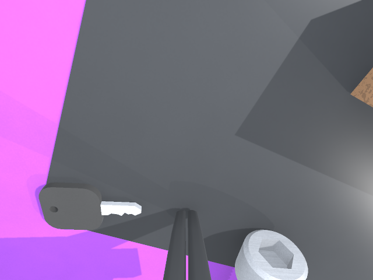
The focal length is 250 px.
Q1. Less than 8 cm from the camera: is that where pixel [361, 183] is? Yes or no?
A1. No.

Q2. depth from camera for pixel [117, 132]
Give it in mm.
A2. Estimated at 103 mm.

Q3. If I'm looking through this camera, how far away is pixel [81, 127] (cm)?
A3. Somewhere near 10.1 cm.

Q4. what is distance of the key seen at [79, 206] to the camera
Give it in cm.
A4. About 11.8 cm from the camera.

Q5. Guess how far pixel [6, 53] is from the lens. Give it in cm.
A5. About 8.7 cm from the camera.

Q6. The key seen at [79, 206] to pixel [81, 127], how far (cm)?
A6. It comes to 4.0 cm.

